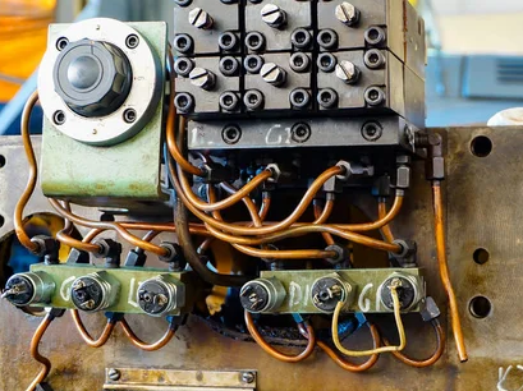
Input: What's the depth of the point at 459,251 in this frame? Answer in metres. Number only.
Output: 0.932
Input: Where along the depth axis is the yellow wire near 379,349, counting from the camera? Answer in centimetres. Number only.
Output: 87.7
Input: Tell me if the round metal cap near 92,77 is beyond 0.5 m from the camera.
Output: Yes
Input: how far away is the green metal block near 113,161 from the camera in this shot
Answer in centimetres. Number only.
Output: 89.7
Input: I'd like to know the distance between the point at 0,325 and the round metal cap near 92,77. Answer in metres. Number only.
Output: 0.233
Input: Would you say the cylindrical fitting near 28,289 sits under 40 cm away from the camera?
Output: No
